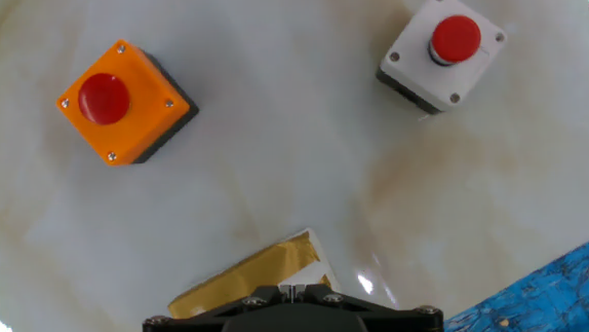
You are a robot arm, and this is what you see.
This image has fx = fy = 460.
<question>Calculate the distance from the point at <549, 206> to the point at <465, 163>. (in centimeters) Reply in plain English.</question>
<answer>Between the point at <549, 206> and the point at <465, 163>, the distance is 8.7 centimetres.</answer>
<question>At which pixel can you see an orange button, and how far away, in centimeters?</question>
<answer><123, 100>, 36.5 centimetres</answer>
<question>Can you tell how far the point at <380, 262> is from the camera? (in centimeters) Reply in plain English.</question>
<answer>Measured from the camera, the point at <380, 262> is 44.2 centimetres away.</answer>
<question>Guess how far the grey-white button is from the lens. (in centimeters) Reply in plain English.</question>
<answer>Measured from the camera, the grey-white button is 34.3 centimetres away.</answer>
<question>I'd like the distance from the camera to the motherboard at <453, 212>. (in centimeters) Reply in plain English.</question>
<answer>I don't see any motherboard in this image.</answer>
